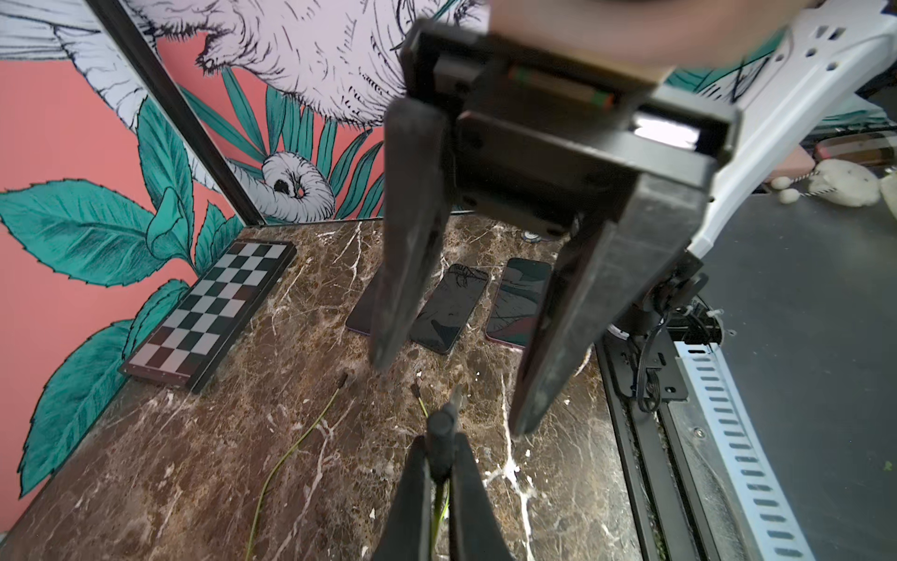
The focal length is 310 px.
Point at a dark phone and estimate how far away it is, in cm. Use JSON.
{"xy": [440, 322], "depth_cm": 46.7}
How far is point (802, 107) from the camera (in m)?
0.249
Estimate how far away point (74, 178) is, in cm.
48.1
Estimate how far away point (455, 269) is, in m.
0.533
